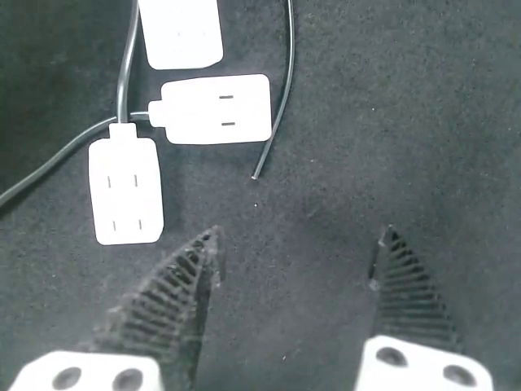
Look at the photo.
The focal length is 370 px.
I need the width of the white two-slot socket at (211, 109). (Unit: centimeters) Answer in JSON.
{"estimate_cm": 3}
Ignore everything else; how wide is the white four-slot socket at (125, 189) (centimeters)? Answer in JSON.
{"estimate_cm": 3}
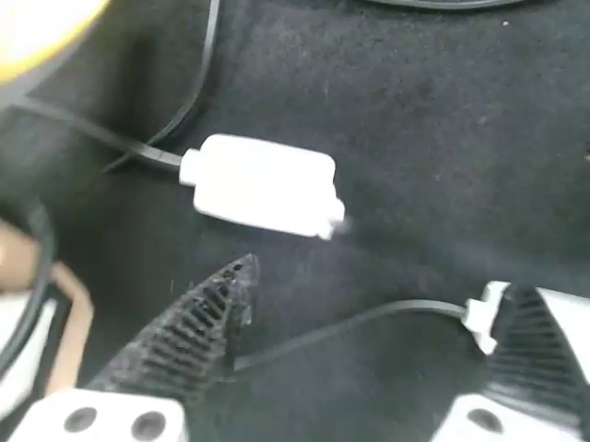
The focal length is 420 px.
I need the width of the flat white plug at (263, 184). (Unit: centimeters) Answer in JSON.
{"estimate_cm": 3}
